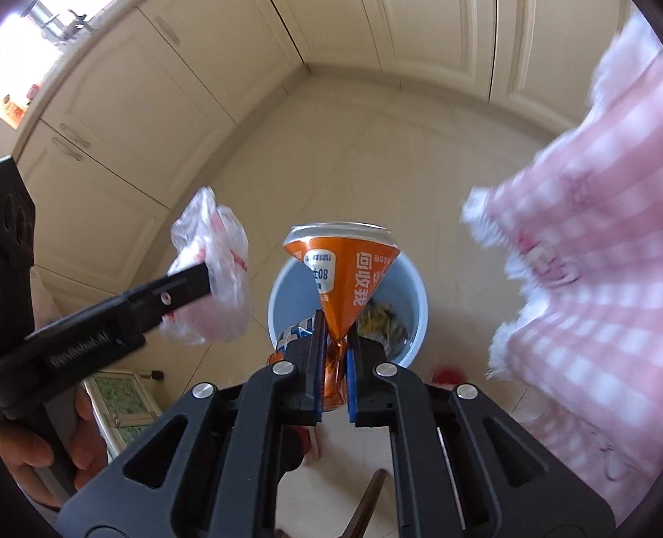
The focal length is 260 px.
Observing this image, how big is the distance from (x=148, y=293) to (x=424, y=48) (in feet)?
2.919

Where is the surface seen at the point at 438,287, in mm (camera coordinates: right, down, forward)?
(254, 45, 584)

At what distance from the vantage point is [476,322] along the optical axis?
1.744 ft

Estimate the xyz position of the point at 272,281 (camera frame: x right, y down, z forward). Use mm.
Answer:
(-166, 35, 726)

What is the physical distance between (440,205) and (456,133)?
28.2 centimetres

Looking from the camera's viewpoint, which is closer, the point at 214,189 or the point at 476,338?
the point at 476,338

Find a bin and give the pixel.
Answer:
[413,306]

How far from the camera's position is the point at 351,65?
78.8cm

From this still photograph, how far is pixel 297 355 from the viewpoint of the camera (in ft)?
0.294

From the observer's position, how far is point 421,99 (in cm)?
75.5

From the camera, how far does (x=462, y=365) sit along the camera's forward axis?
0.515 m

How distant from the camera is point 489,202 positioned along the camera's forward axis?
0.163m

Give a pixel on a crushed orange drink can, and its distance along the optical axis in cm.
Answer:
[342, 264], 9.6 cm

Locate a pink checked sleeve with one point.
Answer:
[586,256]

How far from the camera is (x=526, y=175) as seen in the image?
0.372 ft

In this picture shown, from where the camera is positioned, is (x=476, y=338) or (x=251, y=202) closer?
(x=476, y=338)

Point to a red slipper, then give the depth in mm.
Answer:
(449, 374), 497 mm

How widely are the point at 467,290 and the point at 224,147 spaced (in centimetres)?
98.8

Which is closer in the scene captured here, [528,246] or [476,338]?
[528,246]

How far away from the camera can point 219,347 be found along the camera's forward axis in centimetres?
72.3

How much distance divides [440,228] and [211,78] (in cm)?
90.8
